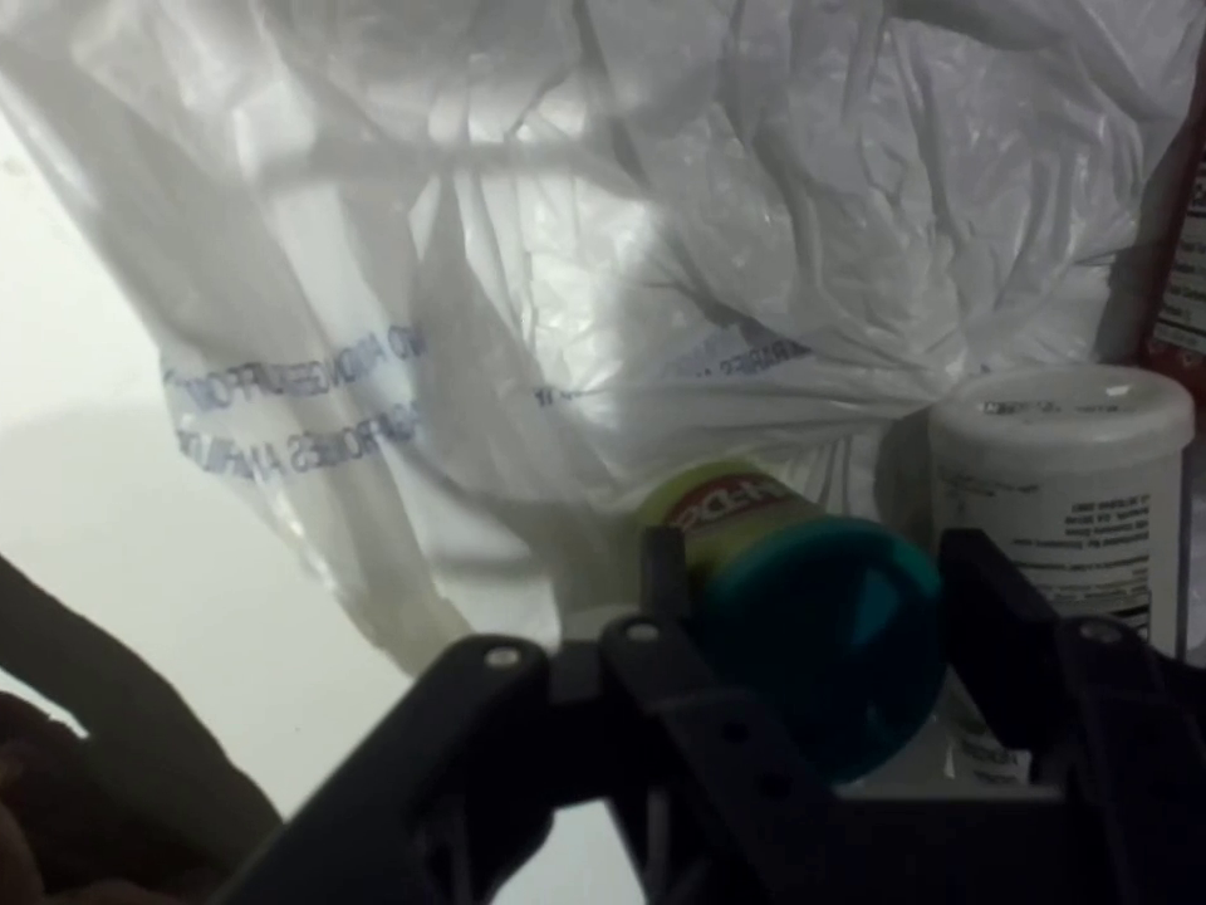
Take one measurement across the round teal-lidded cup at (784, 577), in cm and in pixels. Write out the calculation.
Physical size ≈ 6.5 cm
Edges: (680, 475), (927, 717)
Apparent size = √((927 - 680)² + (717 - 475)²) = 346 px
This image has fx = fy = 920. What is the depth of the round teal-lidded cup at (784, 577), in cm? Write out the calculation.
Depth = focal length × physical size / apparent size = 920 × 6.5 / 346 = 17.3 cm
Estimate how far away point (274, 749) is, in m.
0.226
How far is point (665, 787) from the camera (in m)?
0.100
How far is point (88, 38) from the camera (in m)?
0.139
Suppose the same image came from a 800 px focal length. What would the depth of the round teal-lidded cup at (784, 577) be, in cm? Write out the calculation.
Depth = focal length × physical size / apparent size = 800 × 6.5 / 346 = 15.0 cm
